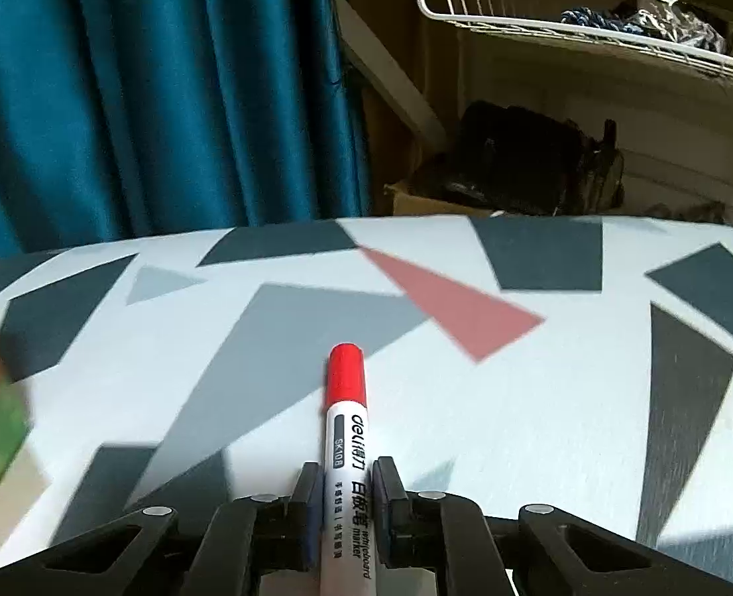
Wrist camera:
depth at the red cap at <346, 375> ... 0.201m.
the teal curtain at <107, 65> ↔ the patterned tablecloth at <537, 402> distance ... 0.437m.
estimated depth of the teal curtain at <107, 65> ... 0.371m.
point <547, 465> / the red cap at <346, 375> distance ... 0.088m.
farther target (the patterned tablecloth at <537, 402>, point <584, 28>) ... Point <584, 28>.
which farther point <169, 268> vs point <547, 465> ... Point <169, 268>.
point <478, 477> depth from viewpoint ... 0.171m.
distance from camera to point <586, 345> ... 0.233m.
